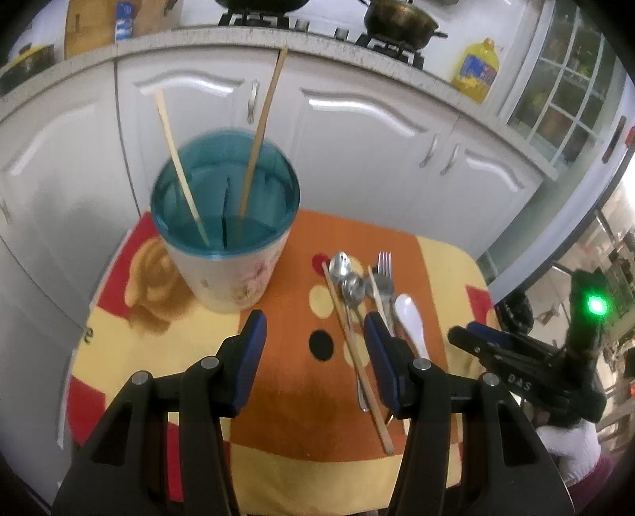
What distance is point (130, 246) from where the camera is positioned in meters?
0.26

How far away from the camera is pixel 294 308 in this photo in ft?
0.88

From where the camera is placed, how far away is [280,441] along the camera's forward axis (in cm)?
17.6

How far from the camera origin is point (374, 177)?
62.2cm

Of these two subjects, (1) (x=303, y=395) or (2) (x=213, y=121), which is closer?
(1) (x=303, y=395)

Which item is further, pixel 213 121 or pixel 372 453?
pixel 213 121

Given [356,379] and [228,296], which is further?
[356,379]

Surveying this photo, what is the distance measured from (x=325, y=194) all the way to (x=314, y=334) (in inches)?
19.67

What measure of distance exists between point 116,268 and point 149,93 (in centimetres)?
50.0

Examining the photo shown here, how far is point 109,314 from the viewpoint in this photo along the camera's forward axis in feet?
0.65

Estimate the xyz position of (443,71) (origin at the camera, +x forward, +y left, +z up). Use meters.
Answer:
(0.733, -0.580, 0.844)

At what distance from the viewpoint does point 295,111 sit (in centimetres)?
49.0

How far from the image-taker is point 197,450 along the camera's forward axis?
0.137 feet

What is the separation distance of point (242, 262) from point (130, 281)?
182mm

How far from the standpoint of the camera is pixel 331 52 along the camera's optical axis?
0.36 m

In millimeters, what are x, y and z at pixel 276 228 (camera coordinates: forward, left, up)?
(176, 27, 22)

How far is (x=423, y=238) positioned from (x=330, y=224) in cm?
17.6
